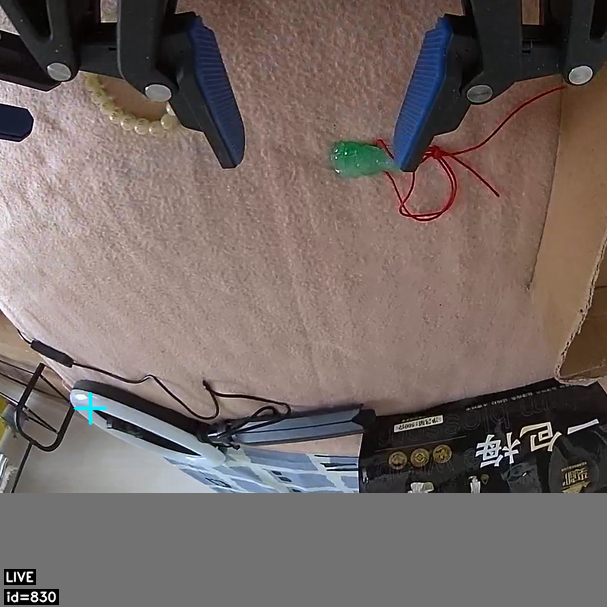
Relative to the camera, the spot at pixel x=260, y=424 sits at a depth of 328 mm.
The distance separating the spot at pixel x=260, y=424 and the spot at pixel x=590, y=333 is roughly 305 mm.
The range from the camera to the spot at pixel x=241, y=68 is 131 mm.
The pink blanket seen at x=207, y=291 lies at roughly 224 mm from the camera.
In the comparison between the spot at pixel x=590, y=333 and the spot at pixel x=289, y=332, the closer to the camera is the spot at pixel x=590, y=333.
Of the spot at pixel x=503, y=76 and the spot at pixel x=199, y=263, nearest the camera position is the spot at pixel x=503, y=76.
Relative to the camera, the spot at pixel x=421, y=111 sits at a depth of 86 mm.
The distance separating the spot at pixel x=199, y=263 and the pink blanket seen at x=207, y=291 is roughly 25 mm.
